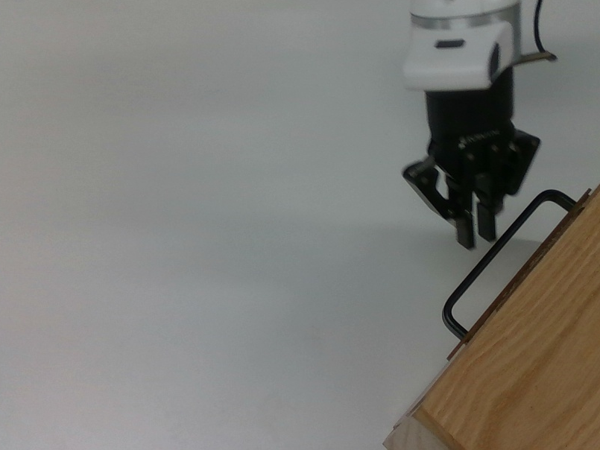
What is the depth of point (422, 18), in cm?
52.0
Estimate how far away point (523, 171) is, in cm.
61.6
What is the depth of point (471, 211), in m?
0.608
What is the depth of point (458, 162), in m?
0.582
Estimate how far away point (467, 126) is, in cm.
54.8
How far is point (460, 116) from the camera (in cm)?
54.6
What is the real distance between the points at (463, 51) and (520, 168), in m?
0.171
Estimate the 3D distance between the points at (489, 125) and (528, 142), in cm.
7.6
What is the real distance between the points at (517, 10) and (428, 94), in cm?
9.8
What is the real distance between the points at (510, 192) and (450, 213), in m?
0.066
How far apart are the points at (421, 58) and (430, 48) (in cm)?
1.2
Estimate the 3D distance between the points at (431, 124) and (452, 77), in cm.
9.6
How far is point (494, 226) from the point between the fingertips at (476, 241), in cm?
2.4
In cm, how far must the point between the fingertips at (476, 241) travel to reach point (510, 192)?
5.9
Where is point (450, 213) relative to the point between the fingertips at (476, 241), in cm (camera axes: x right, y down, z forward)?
-3.2, -2.9, -4.4
